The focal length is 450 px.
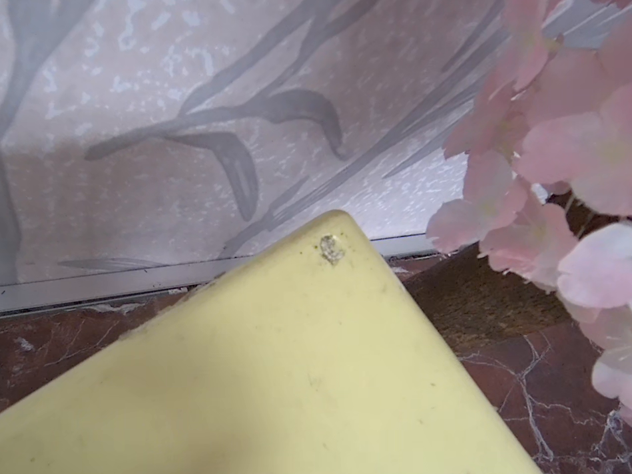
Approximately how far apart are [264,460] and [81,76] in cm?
20.1

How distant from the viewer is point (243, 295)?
0.463ft

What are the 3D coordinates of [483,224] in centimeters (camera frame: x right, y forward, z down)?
(5.9, 18.8, -0.3)

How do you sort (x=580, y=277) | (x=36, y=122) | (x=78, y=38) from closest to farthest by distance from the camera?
(x=580, y=277) < (x=78, y=38) < (x=36, y=122)

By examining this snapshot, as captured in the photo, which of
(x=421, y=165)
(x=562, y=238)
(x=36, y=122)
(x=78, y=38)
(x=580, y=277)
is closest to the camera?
(x=580, y=277)

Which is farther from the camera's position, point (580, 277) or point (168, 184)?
point (168, 184)

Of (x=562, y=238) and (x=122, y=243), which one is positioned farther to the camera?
(x=122, y=243)

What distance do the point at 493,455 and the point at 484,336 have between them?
9.9 centimetres

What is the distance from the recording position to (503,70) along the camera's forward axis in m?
0.18

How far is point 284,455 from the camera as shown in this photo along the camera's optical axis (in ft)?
0.40

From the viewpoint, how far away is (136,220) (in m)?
0.34

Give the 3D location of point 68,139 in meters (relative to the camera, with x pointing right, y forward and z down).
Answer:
(-0.146, 0.245, -0.055)

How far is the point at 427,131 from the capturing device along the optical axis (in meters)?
0.42

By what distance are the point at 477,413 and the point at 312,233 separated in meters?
0.08

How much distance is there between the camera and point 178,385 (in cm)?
11.5

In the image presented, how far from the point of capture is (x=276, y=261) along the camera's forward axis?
0.506 ft

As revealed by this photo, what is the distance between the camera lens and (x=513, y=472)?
165mm

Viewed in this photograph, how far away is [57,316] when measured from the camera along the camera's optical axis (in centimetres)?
31.7

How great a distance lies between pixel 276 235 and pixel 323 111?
0.15 metres

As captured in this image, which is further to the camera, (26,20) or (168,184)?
(168,184)

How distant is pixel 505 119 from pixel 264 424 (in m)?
0.14

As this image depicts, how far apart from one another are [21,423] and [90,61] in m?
0.18

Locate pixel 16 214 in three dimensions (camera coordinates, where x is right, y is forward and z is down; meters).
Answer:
(-0.204, 0.271, -0.016)
